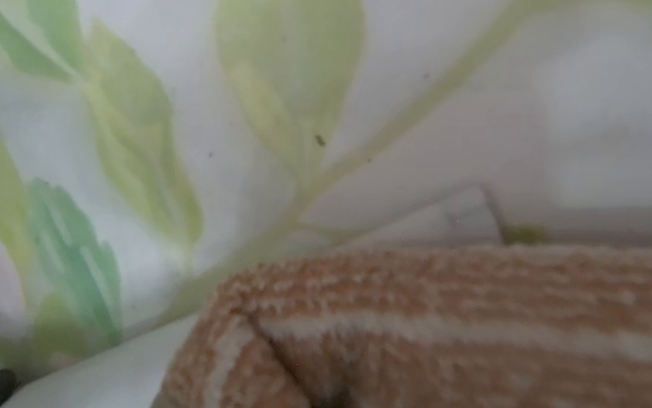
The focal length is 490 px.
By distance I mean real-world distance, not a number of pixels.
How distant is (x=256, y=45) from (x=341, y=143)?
2.2cm

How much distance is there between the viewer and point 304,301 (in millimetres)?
86

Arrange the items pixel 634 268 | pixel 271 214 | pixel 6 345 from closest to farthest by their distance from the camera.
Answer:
pixel 634 268
pixel 271 214
pixel 6 345

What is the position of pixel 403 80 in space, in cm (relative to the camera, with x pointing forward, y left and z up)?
(8.0, -1.2, 1.9)

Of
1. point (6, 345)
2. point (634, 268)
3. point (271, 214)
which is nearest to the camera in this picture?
point (634, 268)

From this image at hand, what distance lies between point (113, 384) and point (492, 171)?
9.0cm

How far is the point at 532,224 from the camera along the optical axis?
8.8cm

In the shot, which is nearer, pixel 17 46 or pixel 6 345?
pixel 17 46

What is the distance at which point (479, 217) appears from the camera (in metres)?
0.089

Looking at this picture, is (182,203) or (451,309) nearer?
(451,309)

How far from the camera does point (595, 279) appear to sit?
0.078 meters

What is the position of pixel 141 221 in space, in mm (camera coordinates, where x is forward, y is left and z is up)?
(109, 41, -3)

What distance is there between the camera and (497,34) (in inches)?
2.88

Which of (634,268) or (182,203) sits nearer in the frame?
(634,268)

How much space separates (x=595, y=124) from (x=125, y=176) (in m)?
0.088

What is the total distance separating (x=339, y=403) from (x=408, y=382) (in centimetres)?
1.3

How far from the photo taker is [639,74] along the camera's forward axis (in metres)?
0.072

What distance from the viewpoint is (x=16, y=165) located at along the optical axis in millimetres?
110

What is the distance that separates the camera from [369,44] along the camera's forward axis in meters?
0.078

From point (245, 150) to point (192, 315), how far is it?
0.041m

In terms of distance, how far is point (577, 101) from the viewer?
7.6 centimetres

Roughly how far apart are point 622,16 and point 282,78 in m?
0.051

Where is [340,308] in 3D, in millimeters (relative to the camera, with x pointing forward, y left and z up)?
(85, -2, -15)
